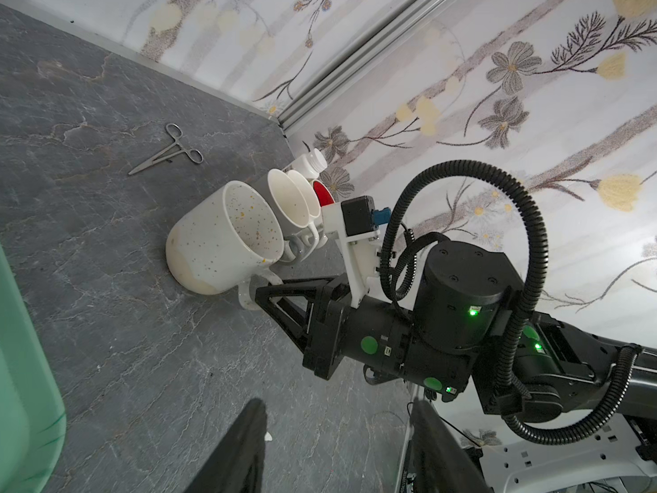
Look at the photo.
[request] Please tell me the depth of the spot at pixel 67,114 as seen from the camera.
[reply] Approximately 30 cm.
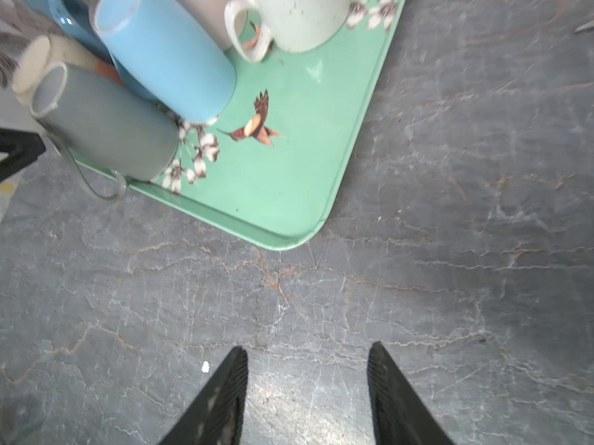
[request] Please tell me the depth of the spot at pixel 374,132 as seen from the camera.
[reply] Approximately 22 cm.
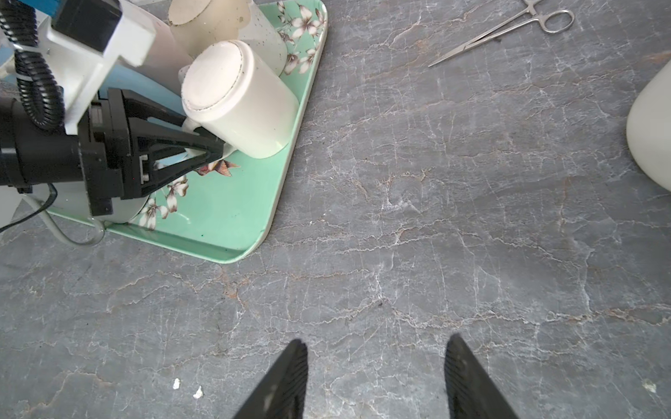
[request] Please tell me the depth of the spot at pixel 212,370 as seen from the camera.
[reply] Approximately 30 cm.
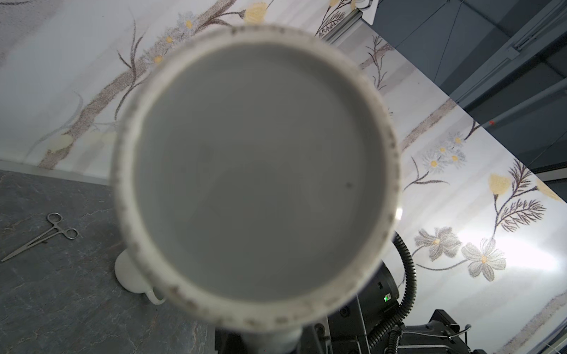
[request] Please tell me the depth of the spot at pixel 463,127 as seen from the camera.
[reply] Approximately 77 cm.
